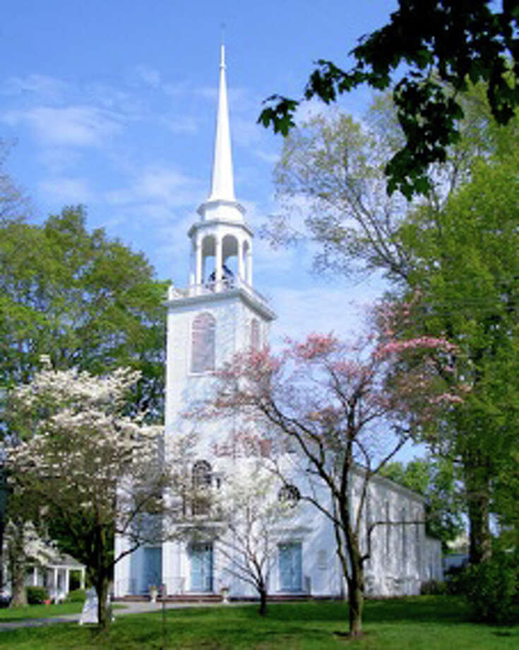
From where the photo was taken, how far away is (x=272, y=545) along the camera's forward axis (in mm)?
30641

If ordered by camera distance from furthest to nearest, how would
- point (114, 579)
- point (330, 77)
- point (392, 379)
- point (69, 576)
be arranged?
1. point (69, 576)
2. point (114, 579)
3. point (392, 379)
4. point (330, 77)

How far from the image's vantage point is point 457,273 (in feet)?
62.3

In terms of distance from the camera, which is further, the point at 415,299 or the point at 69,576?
the point at 69,576

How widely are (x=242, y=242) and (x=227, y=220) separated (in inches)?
51.0

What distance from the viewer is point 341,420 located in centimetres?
1866

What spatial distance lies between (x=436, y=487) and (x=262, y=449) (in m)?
11.0

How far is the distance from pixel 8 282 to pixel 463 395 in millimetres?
20226

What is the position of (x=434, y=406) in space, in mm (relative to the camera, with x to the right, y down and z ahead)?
(4102, 1910, 18266)

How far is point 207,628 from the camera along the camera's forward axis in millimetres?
18172

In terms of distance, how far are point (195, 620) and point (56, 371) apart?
33.7 feet

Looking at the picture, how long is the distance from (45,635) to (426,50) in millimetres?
16667

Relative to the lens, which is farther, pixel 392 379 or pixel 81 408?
pixel 81 408

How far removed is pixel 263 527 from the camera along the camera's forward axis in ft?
91.6

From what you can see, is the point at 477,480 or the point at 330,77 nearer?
the point at 330,77

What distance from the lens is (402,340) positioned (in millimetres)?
19766

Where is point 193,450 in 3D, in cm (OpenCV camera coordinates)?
(-276, 520, 3238)

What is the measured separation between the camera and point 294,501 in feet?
98.2

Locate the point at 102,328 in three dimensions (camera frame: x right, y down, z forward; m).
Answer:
(-6.64, 0.16, 32.91)

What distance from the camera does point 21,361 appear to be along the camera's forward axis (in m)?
31.6

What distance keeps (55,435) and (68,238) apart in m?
15.7

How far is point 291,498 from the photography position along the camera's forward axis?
100ft

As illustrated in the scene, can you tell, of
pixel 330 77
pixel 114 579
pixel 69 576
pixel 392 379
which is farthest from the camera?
pixel 69 576
